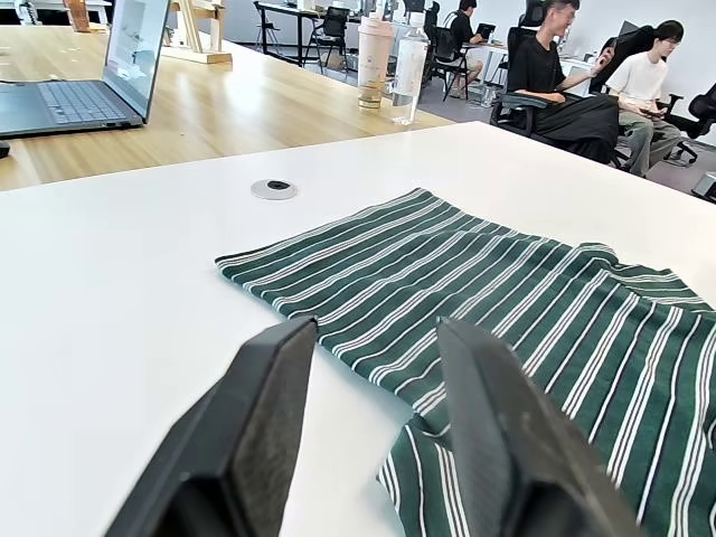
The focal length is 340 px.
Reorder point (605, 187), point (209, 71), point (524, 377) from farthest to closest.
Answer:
point (209, 71) > point (605, 187) > point (524, 377)

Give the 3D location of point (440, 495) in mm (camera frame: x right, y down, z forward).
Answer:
(38, 106, 179)

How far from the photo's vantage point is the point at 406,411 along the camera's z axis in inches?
8.79

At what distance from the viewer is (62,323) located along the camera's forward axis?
23.6cm

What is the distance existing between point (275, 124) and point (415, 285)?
0.499 metres

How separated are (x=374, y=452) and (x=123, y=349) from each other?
18.0 centimetres

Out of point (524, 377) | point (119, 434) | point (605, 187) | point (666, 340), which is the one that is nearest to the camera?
point (524, 377)

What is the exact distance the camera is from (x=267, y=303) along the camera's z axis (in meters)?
0.279

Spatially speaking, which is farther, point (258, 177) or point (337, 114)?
point (337, 114)

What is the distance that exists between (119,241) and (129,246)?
13 mm

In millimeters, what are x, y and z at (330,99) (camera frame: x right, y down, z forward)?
(-92, -489, 855)

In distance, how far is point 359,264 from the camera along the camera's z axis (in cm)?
33.1

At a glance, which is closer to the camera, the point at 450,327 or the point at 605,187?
the point at 450,327

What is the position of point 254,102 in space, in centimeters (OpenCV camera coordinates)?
(-24.3, -41.2, 73.4)

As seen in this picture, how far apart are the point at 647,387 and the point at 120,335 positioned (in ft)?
1.254

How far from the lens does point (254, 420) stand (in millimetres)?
58

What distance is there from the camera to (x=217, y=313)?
264mm

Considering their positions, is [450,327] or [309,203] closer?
[450,327]

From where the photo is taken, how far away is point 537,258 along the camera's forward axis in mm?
375

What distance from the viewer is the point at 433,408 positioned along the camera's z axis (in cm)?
21.2

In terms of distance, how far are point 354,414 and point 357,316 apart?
0.084 meters

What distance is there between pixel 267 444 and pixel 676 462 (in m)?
0.265

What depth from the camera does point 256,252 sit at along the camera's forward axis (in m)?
0.322
